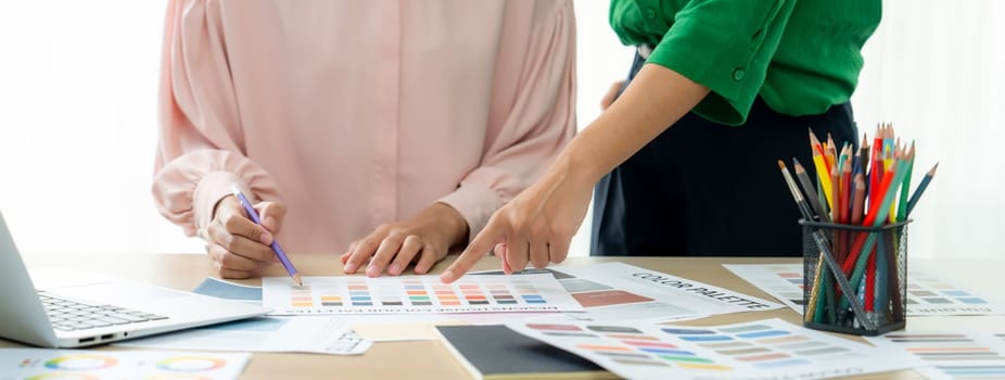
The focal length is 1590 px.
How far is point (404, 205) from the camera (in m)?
1.918
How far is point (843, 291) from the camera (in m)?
1.347
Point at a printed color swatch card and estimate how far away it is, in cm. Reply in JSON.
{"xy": [416, 294], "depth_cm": 150.2}
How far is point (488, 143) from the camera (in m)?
1.976
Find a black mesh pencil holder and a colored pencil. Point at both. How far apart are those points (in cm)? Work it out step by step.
Black mesh pencil holder: at (854, 277), depth ≈ 134.3 cm
Colored pencil: at (822, 167), depth ≈ 136.6 cm
Gap across the image ≈ 9.6 cm
Depth gap = 136.6 - 134.3 = 2.3 cm
Straight-line distance = sqrt(gap across the image^2 + depth gap^2) = sqrt(9.6^2 + 2.3^2) = 9.9 cm
